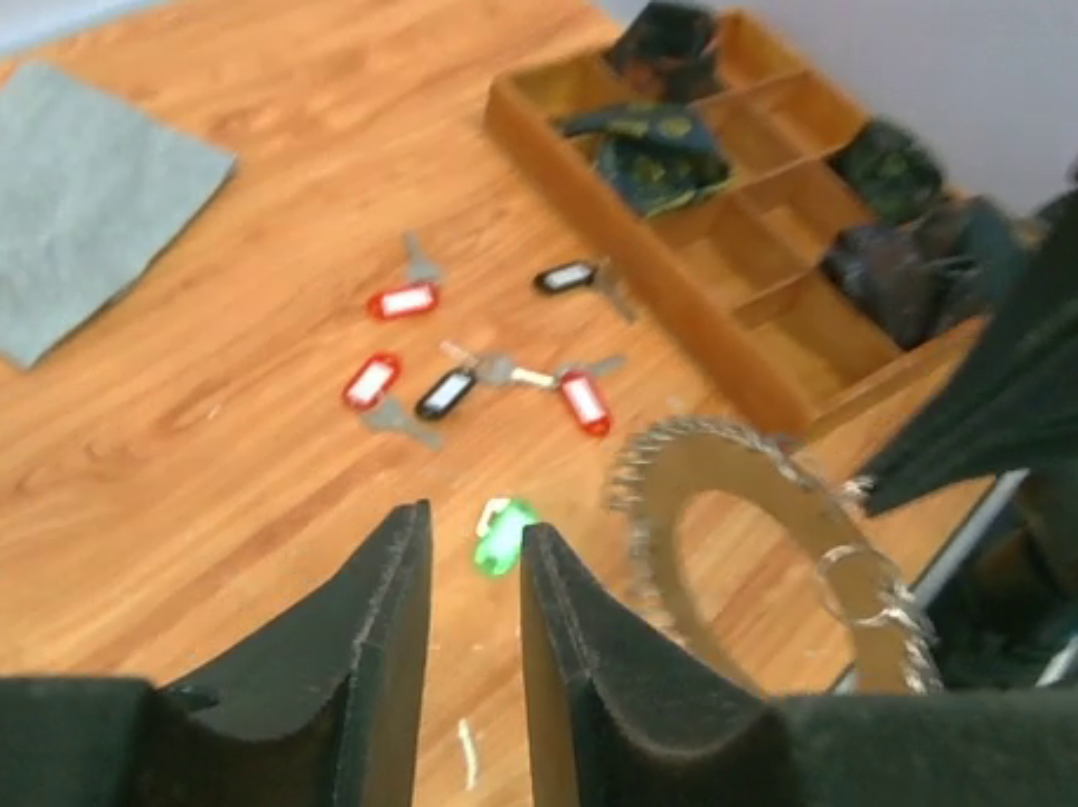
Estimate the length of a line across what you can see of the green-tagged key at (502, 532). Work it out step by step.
Physical size: about 4.8 cm
Opposite edges: (482, 573), (519, 499)
Size in the image = sqrt((519 - 482)^2 + (573 - 499)^2) = 83 px
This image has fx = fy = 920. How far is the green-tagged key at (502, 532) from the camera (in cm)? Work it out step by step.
Depth = focal length * physical size / size in the image = 920 * 4.8 / 83 = 53.2 cm
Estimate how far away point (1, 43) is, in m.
0.69
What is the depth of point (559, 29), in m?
0.81
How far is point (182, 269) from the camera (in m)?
0.59
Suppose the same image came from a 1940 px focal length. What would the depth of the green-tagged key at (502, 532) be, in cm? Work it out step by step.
Depth = focal length * physical size / size in the image = 1940 * 4.8 / 83 = 112.2 cm
